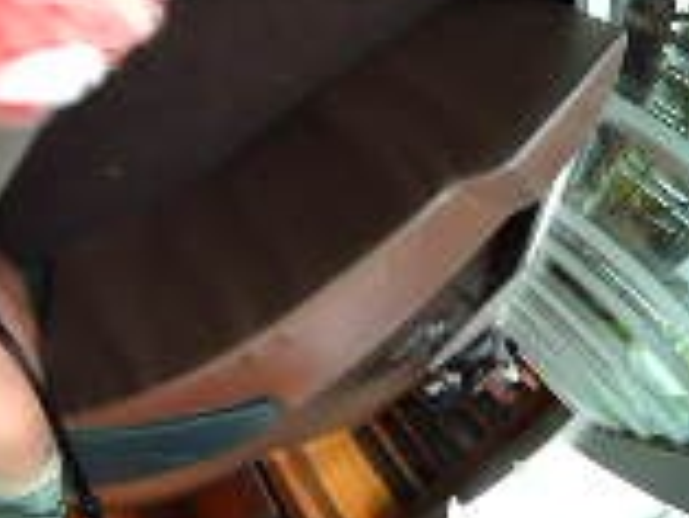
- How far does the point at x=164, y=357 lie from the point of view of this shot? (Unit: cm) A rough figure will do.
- about 47 centimetres
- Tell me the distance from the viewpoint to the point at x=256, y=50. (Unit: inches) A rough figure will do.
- about 20 inches
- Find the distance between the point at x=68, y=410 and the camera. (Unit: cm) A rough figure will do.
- about 43 centimetres
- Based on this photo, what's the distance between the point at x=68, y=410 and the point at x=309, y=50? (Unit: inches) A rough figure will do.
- about 31 inches
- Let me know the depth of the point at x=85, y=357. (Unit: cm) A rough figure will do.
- about 48 centimetres
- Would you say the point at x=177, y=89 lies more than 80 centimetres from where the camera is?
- no
